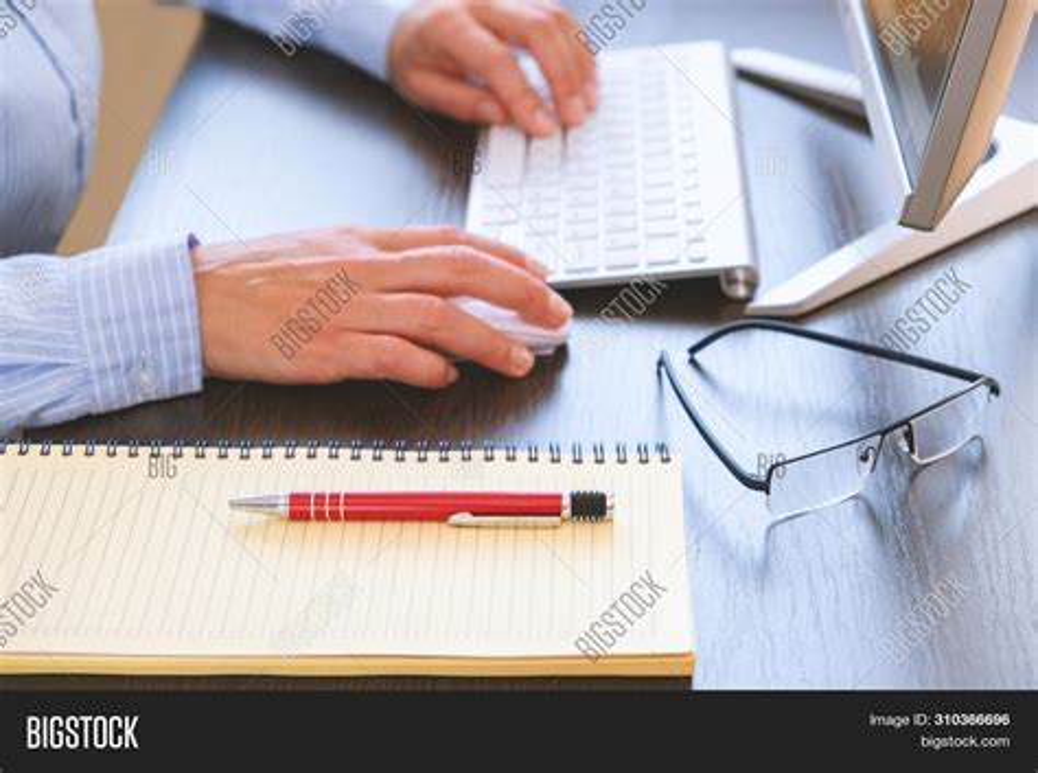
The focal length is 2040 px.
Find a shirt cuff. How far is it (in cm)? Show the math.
Position in the image: (139, 322)
Edge pixels: (130, 246), (147, 399)
Span in the image = √((147 - 130)² + (399 - 246)²) = 154 px
Actual span ≈ 6.9 cm
Depth = focal length · actual span / span in the image = 2040 · 6.9 / 154 = 91.4 cm
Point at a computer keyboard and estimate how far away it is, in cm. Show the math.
Position in the image: (629, 178)
Edge pixels: (469, 228), (736, 143)
Span in the image = √((736 - 469)² + (228 - 143)²) = 280 px
Actual span ≈ 13.8 cm
Depth = focal length · actual span / span in the image = 2040 · 13.8 / 280 = 100.5 cm
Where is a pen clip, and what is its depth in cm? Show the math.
Position in the image: (504, 520)
Edge pixels: (447, 520), (561, 522)
Span in the image = √((561 - 447)² + (522 - 520)²) = 114 px
Actual span ≈ 4.5 cm
Depth = focal length · actual span / span in the image = 2040 · 4.5 / 114 = 80.5 cm
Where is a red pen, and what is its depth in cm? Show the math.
Position in the image: (436, 504)
Edge pixels: (231, 504), (612, 509)
Span in the image = √((612 - 231)² + (509 - 504)²) = 381 px
Actual span ≈ 15.2 cm
Depth = focal length · actual span / span in the image = 2040 · 15.2 / 381 = 81.4 cm
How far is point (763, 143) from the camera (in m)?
1.037
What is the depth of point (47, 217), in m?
1.088
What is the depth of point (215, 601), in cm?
79.0
